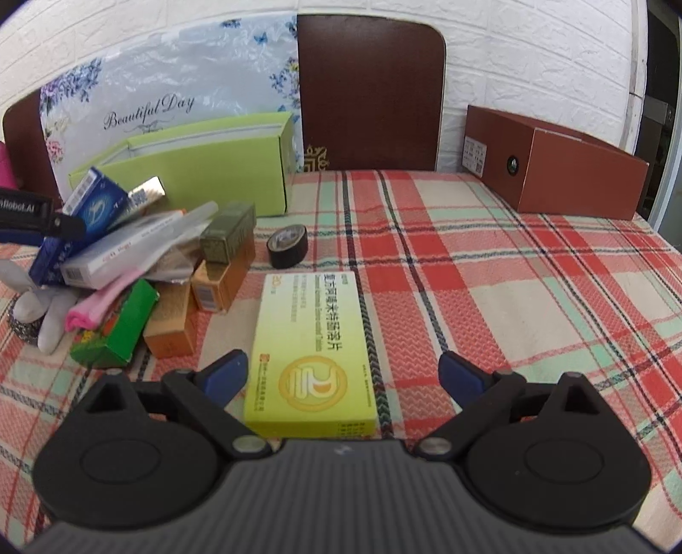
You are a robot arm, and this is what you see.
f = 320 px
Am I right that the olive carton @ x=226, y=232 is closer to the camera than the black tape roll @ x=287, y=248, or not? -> yes
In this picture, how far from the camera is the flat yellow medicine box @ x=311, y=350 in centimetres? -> The camera's distance to the flat yellow medicine box @ x=311, y=350 comes out to 17.5 cm.
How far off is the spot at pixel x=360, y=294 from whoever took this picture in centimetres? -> In this image, the depth of the spot at pixel x=360, y=294 is roughly 24.3 cm.
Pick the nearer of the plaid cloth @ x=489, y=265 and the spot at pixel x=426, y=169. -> In the comparison between the plaid cloth @ x=489, y=265 and the spot at pixel x=426, y=169, the closer to the camera is the plaid cloth @ x=489, y=265.
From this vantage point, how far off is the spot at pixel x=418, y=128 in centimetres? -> The picture puts the spot at pixel x=418, y=128 at a depth of 43.3 cm.
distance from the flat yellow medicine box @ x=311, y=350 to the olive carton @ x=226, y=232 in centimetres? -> Going straight from the flat yellow medicine box @ x=311, y=350 to the olive carton @ x=226, y=232 covers 10.5 cm.
